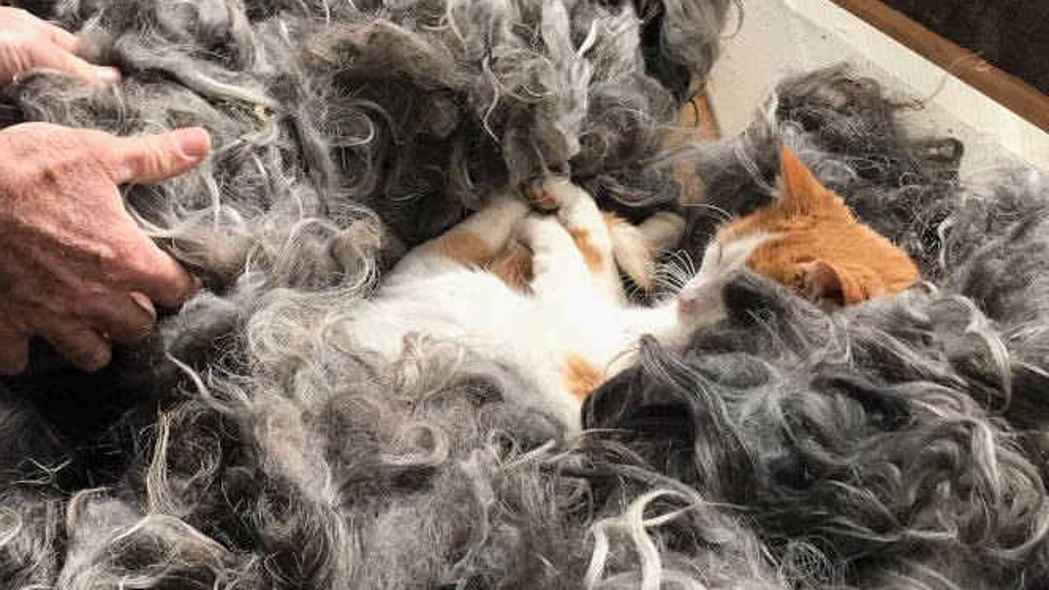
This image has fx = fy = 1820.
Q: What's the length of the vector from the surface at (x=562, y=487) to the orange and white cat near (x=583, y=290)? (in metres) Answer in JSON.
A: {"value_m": 0.180}
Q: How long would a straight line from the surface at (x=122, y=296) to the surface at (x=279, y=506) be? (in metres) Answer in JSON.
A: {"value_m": 0.150}
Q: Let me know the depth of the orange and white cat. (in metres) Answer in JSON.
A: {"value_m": 0.905}
